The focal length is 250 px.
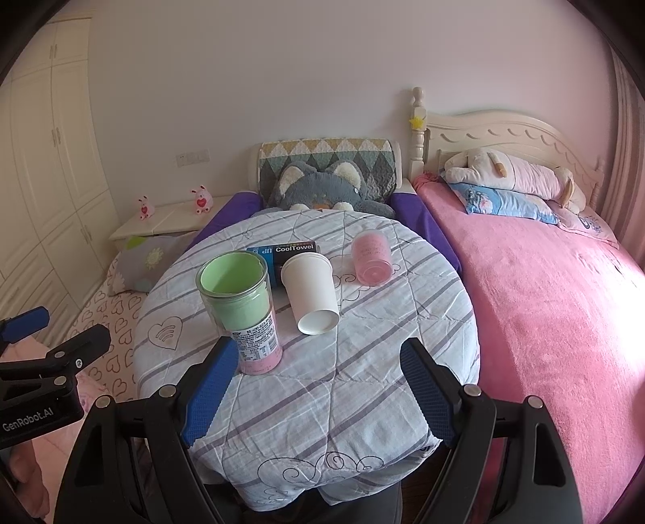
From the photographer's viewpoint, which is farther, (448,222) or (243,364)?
(448,222)

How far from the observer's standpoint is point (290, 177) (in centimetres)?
105.4

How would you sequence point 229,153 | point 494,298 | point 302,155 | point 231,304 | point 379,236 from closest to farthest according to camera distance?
point 231,304
point 379,236
point 494,298
point 302,155
point 229,153

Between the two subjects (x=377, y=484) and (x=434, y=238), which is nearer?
(x=377, y=484)

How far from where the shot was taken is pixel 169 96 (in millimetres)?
1026

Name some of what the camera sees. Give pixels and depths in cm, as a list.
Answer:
- blue cylindrical can (288, 254): 36.3 cm
- white paper cup (313, 296): 30.0 cm
- striped light-blue quilt (323, 387): 25.4 cm

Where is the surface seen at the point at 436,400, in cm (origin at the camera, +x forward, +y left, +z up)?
(7.4, -4.2, -4.4)

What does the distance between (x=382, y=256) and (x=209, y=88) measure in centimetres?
142.6

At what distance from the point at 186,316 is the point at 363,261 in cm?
28.3

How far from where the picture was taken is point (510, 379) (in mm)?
385

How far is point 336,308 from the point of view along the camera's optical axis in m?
0.301

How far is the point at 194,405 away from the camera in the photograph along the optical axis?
6.7cm

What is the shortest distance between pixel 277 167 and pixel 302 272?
0.970m

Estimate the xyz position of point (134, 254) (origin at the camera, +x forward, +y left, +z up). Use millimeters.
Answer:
(1079, 993, 122)

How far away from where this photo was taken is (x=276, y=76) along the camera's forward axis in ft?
3.214

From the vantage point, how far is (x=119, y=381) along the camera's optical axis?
66.7 centimetres

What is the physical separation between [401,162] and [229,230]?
0.932 meters

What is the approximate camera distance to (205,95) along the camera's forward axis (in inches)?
41.15
